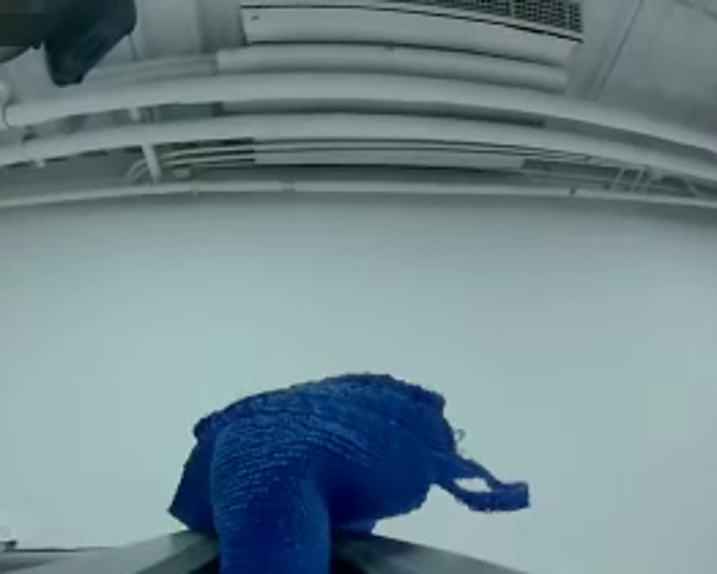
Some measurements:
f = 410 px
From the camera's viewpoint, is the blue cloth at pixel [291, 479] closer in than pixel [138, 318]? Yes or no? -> yes
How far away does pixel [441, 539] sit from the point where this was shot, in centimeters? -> That's 107.8 centimeters.
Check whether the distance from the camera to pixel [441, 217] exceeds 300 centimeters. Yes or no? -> no
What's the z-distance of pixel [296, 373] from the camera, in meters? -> It's about 1.336 meters away.
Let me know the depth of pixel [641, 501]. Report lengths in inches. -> 48.0 inches from the camera.
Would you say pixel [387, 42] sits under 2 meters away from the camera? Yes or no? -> yes
